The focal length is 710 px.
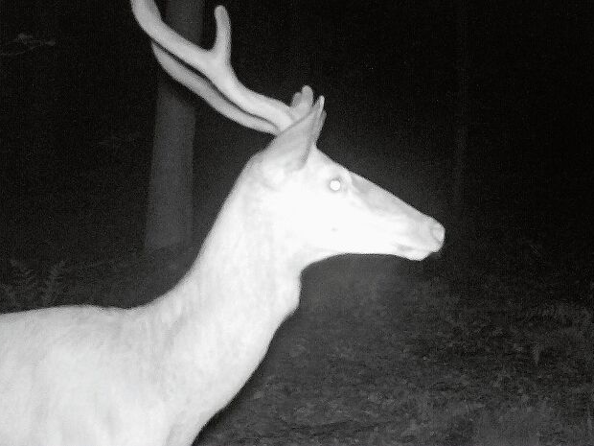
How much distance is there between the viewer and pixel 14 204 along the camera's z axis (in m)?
18.9

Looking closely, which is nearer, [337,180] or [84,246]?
[337,180]

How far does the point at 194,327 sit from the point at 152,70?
78.4 feet

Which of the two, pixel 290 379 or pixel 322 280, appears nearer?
pixel 290 379

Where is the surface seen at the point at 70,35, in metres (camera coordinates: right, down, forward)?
(-8.90, -7.34, 27.46)

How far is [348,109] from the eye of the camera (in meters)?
23.7

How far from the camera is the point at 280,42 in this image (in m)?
19.3

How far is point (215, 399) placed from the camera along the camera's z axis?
8.87 feet

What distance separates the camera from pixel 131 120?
2649cm

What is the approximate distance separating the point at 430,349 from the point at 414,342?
9.8 inches

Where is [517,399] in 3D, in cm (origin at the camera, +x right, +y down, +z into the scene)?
(198, 158, 637)

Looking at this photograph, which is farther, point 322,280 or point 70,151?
point 70,151

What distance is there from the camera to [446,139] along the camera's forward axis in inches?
897

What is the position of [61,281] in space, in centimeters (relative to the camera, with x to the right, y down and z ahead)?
(-326, 81, 968)

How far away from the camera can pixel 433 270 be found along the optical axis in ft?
34.4

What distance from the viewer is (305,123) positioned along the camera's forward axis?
2377 mm

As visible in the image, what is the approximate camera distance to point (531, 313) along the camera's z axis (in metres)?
8.88

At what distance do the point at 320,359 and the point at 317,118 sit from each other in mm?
5221

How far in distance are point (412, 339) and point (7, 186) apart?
685 inches

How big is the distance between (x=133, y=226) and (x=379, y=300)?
26.4ft

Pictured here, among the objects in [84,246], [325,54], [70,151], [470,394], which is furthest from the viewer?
[70,151]

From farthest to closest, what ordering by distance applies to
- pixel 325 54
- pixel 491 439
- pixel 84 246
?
1. pixel 325 54
2. pixel 84 246
3. pixel 491 439

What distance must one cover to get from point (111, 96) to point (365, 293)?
20057mm
